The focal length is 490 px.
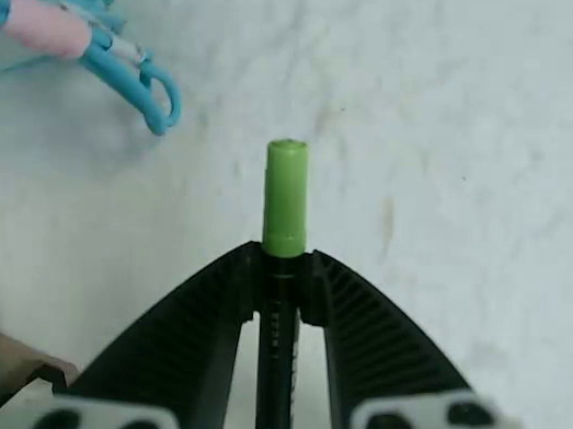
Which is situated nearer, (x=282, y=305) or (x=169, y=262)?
(x=282, y=305)

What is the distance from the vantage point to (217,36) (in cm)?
26.9

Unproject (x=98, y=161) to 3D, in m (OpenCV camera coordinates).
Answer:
(-0.105, -0.030, 0.280)

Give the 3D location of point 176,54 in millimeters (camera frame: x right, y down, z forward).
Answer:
(-60, -88, 272)

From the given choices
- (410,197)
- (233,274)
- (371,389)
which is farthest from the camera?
(410,197)

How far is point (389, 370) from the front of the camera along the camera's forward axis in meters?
0.092

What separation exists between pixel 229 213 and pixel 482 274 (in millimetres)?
141

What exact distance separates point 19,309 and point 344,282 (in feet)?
0.776

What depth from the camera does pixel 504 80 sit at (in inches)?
10.07

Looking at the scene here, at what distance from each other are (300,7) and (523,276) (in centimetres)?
18.8

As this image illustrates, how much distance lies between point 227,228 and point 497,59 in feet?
0.561

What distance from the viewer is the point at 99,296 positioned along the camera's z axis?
0.929 feet

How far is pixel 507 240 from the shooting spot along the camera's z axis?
26.1 centimetres

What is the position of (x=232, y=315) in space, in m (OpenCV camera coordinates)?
(-0.012, 0.023, 0.111)

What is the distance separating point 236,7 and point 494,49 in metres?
0.141

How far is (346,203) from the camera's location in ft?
0.874

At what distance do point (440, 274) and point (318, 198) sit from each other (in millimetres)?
78

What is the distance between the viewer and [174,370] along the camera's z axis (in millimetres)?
91

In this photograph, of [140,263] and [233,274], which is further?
[140,263]

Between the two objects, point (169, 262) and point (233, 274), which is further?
point (169, 262)

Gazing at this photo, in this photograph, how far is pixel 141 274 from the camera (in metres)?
0.280

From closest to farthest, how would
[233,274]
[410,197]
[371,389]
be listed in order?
[371,389]
[233,274]
[410,197]

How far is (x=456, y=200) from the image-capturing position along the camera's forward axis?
0.261m
